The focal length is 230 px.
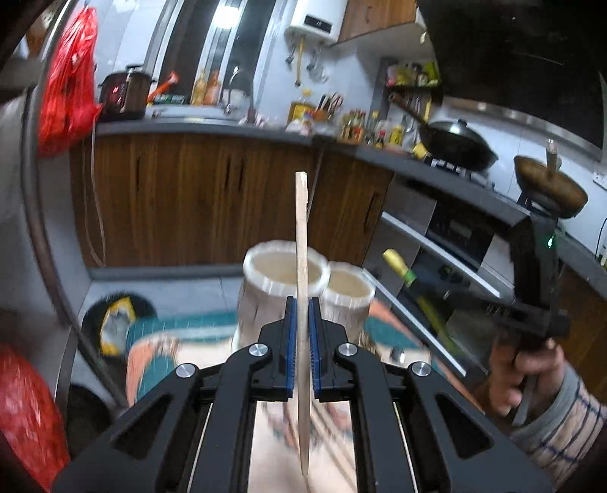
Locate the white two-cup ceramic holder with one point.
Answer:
(266, 300)

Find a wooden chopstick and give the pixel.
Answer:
(302, 242)

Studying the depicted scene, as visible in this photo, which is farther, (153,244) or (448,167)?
(153,244)

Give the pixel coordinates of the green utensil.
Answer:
[406,272]

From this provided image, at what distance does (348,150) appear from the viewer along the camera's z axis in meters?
0.857

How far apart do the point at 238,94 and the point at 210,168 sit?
771 mm

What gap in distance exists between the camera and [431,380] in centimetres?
5.6

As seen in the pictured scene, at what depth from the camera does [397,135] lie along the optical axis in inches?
48.39

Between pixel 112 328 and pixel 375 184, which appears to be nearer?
pixel 112 328

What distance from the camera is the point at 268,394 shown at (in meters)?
0.063

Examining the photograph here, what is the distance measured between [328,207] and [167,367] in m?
0.940

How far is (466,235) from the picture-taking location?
486mm

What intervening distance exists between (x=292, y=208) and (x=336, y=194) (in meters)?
0.274

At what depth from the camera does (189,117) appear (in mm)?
1158

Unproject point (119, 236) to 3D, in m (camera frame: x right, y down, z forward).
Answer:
(-0.853, -0.058, 0.859)

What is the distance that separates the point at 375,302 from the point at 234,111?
1.396 m

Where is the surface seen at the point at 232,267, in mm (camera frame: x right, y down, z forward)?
(-366, 97, 1214)

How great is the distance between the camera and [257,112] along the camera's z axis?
132.1 centimetres

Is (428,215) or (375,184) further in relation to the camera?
(375,184)

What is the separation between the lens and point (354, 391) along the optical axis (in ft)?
0.195
